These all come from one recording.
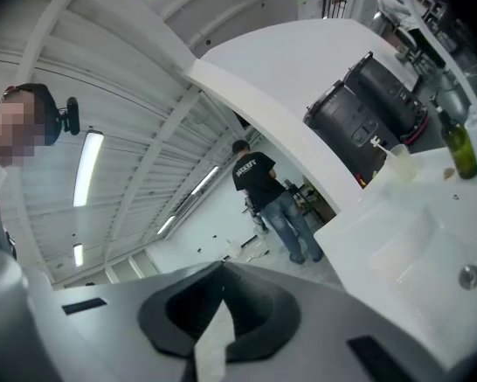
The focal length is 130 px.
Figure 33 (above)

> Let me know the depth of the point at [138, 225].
3.52 m
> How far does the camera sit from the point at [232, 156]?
4.68 m
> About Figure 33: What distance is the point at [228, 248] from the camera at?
4.30 m
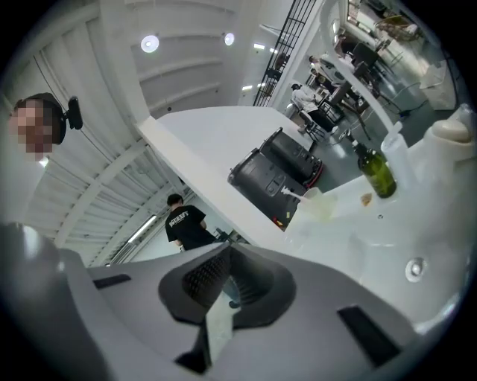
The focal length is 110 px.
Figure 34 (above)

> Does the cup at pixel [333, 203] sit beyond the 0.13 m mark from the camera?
Yep
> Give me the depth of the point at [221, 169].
2.13 m
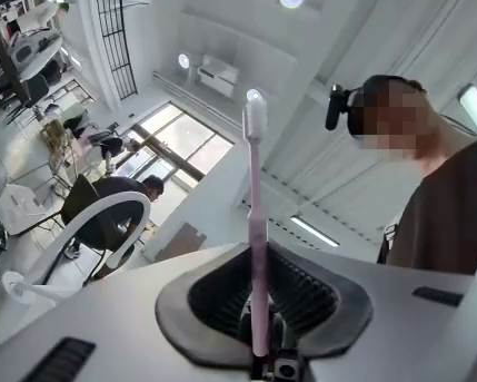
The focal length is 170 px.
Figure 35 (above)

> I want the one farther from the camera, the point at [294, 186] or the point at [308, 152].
The point at [294, 186]
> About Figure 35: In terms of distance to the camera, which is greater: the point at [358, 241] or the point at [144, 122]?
The point at [144, 122]
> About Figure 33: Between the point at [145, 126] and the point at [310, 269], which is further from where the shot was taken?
The point at [145, 126]
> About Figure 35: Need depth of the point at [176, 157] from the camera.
5.31 m
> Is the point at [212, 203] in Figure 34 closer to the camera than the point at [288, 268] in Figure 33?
Yep
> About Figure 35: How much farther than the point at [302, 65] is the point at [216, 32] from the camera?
3.10 m
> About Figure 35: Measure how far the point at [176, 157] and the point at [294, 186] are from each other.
3.97 m
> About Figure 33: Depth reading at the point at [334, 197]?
0.89 m
